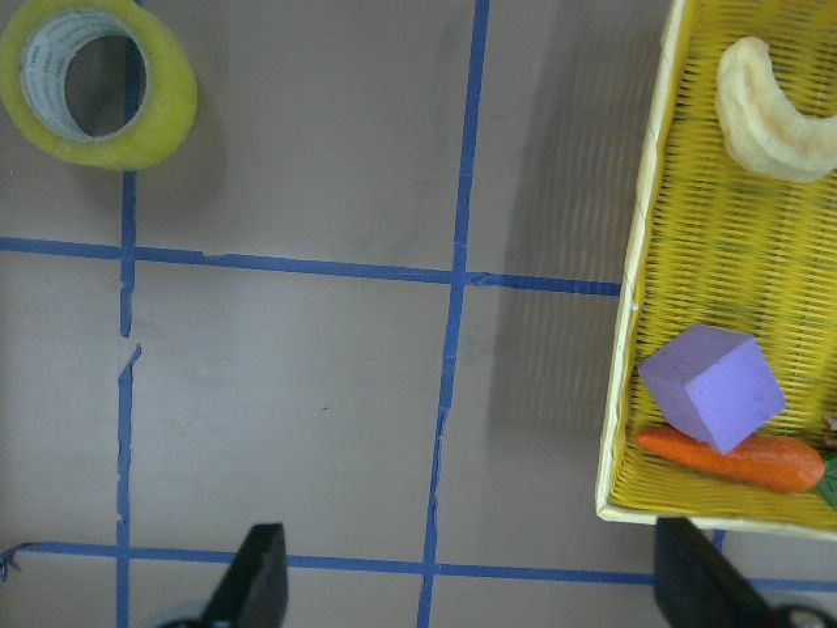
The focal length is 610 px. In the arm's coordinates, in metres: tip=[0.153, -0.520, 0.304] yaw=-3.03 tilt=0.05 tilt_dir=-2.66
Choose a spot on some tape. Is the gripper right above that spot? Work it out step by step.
Tape: at (47, 32)
Spot straight below the gripper: (421, 358)
Error right in the image ≈ -0.235 m
Error up in the image ≈ 0.227 m
Image right, in the arm's axes = (cos(yaw), sin(yaw)) = (cos(-3.03), sin(-3.03)) = (-0.994, -0.111)
Image up, in the arm's axes = (-sin(yaw), cos(yaw)) = (0.111, -0.994)
Move = error right · image right + error up · image up = -0.235 · (-0.994, -0.111) + 0.227 · (0.111, -0.994) = (0.259, -0.200) m
Target = tip + move = (0.153, -0.520) + (0.259, -0.200) = (0.412, -0.720) m
Length of the move = √(0.259² + (-0.200)²) = 0.327 m
Lined up (within 0.02 m)? 0.327 ≥ 0.02, so no
